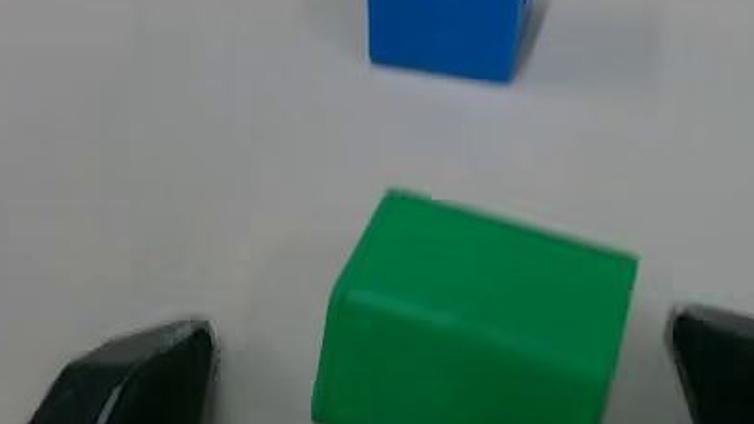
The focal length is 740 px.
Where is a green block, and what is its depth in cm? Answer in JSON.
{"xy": [474, 326], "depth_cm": 7.6}
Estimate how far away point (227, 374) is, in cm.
10.2
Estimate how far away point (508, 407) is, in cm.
7.7
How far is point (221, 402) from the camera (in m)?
0.100
